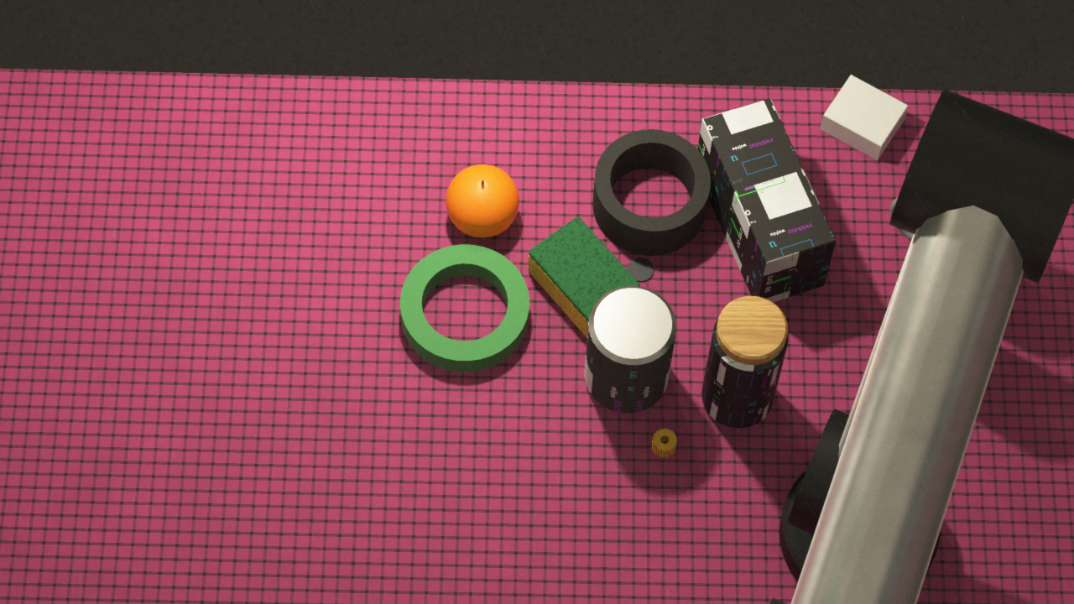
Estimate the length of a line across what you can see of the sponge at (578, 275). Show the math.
Real size: about 6.5 cm
Opposite edges: (553, 298), (608, 249)
Size in pixels = sqrt((608 - 553)^2 + (298 - 249)^2) = 74 px
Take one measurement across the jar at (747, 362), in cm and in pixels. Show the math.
Real size: about 6.1 cm
Opposite edges: (709, 353), (780, 371)
Size in pixels = sqrt((780 - 709)^2 + (371 - 353)^2) = 73 px
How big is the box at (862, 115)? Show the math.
Real size: about 6.4 cm
Opposite edges: (833, 100), (894, 133)
Size in pixels = sqrt((894 - 833)^2 + (133 - 100)^2) = 69 px
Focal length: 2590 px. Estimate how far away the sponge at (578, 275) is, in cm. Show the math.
Depth = focal length * real size / size in pixels = 2590 * 6.5 / 74 = 227.5 cm
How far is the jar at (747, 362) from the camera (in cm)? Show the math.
Depth = focal length * real size / size in pixels = 2590 * 6.1 / 73 = 216.4 cm
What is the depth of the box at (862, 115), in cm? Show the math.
Depth = focal length * real size / size in pixels = 2590 * 6.4 / 69 = 240.2 cm
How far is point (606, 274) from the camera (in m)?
2.274
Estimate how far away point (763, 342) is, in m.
2.131
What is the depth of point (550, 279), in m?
2.280
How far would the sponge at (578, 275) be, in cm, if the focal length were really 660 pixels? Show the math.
Depth = focal length * real size / size in pixels = 660 * 6.5 / 74 = 58.0 cm
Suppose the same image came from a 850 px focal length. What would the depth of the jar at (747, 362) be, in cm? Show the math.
Depth = focal length * real size / size in pixels = 850 * 6.1 / 73 = 71.0 cm
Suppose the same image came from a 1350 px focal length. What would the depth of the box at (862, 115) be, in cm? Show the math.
Depth = focal length * real size / size in pixels = 1350 * 6.4 / 69 = 125.2 cm
